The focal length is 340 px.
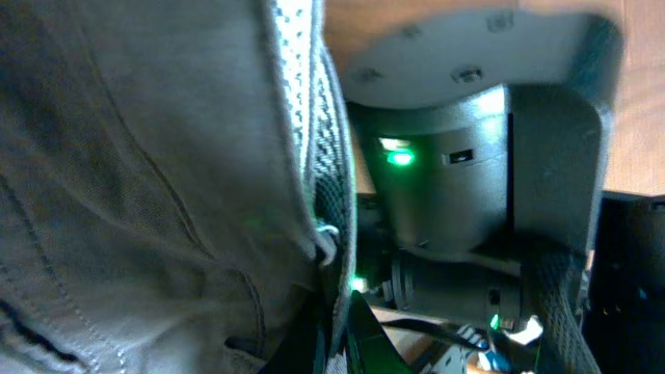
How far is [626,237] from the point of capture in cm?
10.5

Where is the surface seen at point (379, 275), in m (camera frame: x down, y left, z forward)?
(0.032, -0.016, 0.124)

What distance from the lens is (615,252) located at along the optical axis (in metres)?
0.105

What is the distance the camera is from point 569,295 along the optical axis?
0.091m

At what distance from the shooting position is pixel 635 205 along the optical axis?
0.352 ft

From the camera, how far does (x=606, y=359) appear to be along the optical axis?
0.315ft

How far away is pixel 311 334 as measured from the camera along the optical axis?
2.64 inches

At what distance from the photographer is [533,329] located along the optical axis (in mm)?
99

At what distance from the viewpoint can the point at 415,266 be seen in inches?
4.76

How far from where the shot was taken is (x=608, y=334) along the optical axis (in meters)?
0.098
